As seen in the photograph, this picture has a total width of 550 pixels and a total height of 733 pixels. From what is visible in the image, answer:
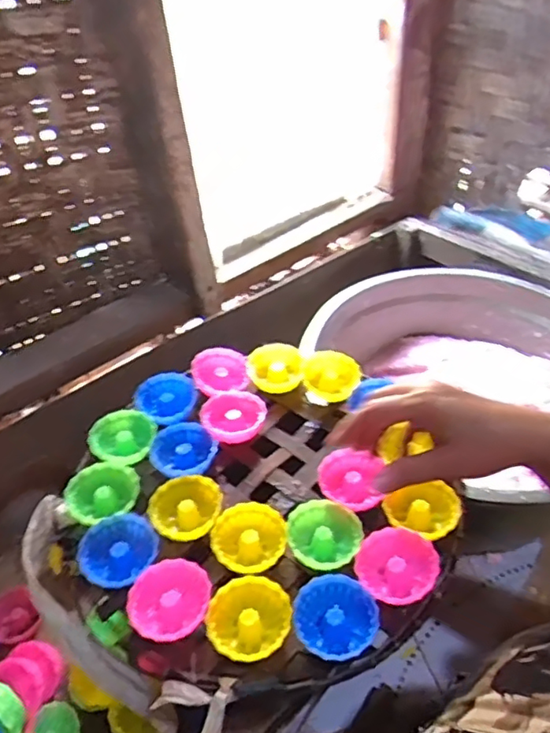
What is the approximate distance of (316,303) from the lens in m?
0.941

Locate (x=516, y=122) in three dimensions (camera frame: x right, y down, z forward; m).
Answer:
(0.381, -0.385, 0.924)

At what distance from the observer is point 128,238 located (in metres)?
0.864

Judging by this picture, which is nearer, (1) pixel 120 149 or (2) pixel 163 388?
(2) pixel 163 388

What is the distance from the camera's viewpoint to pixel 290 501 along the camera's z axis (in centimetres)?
54.2

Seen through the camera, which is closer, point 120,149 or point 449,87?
point 120,149

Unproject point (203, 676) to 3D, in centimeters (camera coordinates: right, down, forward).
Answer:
(-5.2, 22.4, 42.4)

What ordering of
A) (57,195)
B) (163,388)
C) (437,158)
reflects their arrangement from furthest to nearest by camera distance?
(437,158)
(57,195)
(163,388)

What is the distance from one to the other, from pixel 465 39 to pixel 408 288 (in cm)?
37.7

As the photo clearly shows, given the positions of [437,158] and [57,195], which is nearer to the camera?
[57,195]

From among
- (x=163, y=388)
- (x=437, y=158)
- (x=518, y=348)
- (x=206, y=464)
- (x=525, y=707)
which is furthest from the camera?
(x=437, y=158)

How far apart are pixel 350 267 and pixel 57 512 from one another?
59.2 cm

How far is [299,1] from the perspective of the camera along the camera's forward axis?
3.205 ft

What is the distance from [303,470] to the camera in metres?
0.559

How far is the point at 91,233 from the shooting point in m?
0.833

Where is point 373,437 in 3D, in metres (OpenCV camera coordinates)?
(0.071, 0.051, 0.422)

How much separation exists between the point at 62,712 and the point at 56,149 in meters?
0.644

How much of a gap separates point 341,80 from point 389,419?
0.843 meters

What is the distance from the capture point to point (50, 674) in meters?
0.594

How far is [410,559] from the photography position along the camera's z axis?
0.475 metres

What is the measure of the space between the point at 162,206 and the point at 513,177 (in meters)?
0.607

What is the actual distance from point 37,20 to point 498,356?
73.5cm

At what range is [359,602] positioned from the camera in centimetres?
44.8
